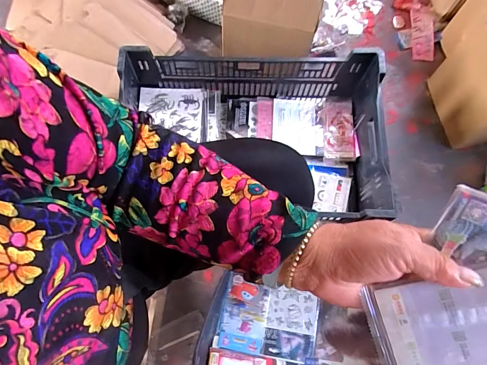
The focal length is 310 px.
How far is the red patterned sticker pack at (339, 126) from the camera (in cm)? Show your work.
Edges: (335, 99), (339, 161)
True size ≈ 15.8 cm
Apparent size = √((339 − 335)² + (161 − 99)²) = 62 px
Distance from the camera = focal length × true size / apparent size = 310 × 15.8 / 62 = 79.0 cm
